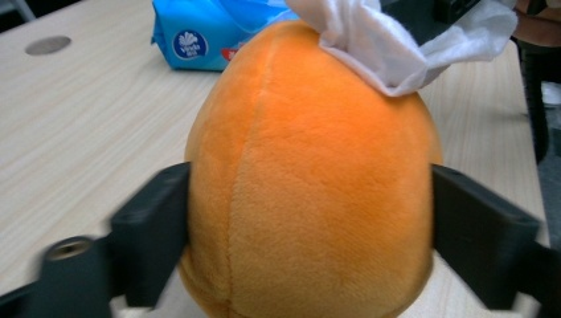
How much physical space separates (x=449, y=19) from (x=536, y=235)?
0.210 feet

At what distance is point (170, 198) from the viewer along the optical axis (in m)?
0.072

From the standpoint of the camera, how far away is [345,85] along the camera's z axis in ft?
0.251

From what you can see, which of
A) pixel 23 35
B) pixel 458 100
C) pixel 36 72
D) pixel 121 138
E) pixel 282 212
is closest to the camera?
pixel 282 212

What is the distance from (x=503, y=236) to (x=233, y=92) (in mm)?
74

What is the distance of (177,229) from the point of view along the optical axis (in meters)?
0.075

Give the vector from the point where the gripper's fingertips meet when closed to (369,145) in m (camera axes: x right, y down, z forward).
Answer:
(0.013, -0.011, -0.040)

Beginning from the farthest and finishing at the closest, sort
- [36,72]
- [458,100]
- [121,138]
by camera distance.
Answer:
[36,72] > [458,100] > [121,138]

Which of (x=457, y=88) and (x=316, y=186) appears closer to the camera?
(x=316, y=186)

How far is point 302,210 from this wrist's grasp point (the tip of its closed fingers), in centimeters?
4.5

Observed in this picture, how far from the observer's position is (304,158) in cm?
7.0

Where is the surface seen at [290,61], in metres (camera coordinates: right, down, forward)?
(0.003, -0.027, 0.079)

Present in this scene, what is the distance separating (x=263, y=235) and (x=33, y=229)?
0.194 m

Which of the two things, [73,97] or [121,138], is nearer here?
[121,138]

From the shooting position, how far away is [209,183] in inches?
2.96

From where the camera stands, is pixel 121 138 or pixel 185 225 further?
pixel 121 138

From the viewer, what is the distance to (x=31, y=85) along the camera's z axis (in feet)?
0.957

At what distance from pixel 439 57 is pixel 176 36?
9.98 inches

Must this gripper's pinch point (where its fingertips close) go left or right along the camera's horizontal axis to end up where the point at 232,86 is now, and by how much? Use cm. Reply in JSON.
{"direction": "left", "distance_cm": 2.4}

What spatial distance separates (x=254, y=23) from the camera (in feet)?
0.847

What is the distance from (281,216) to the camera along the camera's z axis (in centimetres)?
6.8

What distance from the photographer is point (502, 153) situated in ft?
0.733

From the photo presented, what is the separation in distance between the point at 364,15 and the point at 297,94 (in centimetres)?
3.2

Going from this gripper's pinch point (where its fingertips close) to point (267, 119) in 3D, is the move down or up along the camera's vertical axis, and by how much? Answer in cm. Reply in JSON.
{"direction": "up", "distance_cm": 1.7}

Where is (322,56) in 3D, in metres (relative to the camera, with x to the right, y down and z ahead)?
(0.011, -0.028, 0.079)

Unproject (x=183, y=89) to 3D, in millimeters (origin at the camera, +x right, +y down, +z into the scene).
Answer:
(-96, -69, 283)

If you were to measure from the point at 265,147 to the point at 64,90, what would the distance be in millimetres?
309
